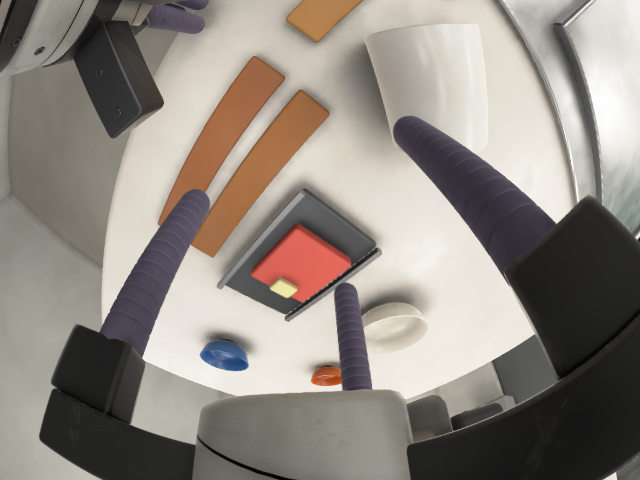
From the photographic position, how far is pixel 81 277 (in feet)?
4.56

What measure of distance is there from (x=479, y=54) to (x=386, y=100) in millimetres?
75

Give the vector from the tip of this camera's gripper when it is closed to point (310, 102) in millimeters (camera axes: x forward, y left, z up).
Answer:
(47, 5, 99)

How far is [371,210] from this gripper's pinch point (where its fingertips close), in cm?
14.1

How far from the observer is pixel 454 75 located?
110 mm

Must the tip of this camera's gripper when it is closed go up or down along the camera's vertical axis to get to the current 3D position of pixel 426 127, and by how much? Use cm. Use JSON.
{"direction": "up", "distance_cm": 2.7}

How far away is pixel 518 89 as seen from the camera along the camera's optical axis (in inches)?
6.69

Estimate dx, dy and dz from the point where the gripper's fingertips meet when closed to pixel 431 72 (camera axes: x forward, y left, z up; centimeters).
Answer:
(-2.7, -6.8, 8.2)

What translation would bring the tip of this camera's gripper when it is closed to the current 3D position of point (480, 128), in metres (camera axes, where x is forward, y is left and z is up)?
(-0.006, -0.112, 0.060)

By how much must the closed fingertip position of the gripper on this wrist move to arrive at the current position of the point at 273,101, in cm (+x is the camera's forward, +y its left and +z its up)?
(5.3, 3.8, 10.5)

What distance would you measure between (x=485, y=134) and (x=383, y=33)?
9.8 cm

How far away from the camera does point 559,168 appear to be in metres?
0.22

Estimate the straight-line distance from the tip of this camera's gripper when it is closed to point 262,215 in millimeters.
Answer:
141

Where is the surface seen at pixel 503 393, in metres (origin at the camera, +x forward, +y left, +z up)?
(1.489, -1.617, -1.353)

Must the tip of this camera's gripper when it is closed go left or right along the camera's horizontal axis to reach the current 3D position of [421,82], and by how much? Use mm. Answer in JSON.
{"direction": "right", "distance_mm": 63}

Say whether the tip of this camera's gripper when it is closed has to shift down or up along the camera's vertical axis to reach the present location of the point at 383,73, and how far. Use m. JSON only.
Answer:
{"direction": "up", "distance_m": 0.094}

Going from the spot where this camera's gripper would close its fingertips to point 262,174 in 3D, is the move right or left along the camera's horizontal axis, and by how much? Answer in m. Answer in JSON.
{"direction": "left", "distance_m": 0.052}

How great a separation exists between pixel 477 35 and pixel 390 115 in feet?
0.29

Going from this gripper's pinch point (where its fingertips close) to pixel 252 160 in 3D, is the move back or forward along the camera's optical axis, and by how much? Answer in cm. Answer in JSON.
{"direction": "forward", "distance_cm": 7.8}

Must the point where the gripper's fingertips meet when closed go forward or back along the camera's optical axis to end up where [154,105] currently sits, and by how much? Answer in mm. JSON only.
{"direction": "back", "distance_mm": 66}
